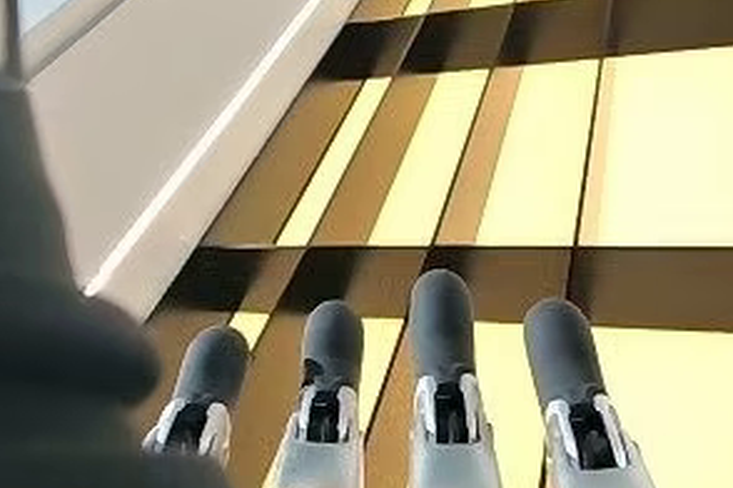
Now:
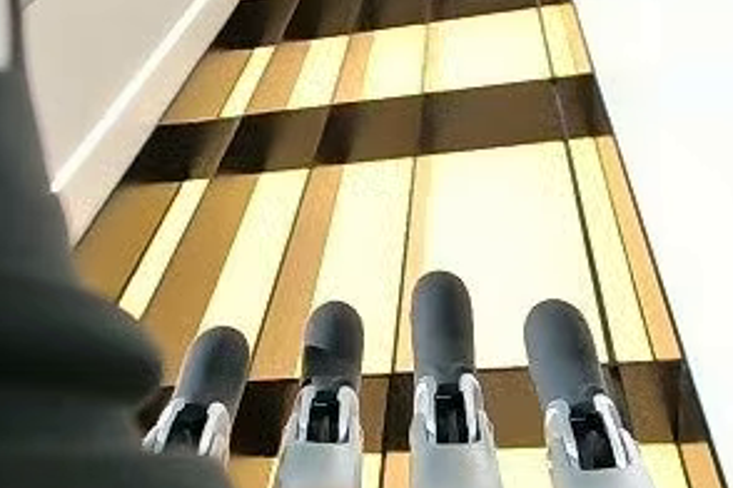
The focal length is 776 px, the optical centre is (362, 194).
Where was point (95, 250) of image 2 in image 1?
[286, 142]
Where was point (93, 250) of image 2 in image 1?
[285, 141]
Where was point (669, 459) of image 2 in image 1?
out of view
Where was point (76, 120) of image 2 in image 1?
[276, 14]
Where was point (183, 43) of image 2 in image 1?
out of view
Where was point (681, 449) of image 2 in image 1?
out of view
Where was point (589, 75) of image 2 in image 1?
out of view
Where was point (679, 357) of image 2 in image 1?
out of view
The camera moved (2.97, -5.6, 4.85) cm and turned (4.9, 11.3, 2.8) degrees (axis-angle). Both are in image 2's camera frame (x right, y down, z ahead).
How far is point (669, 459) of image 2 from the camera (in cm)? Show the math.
In image 1: out of view, so can't triangulate
Depth by eye ≈ 66.8 cm
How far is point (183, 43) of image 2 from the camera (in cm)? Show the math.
In image 1: out of view, so can't triangulate
Depth by eye ≈ 149.5 cm
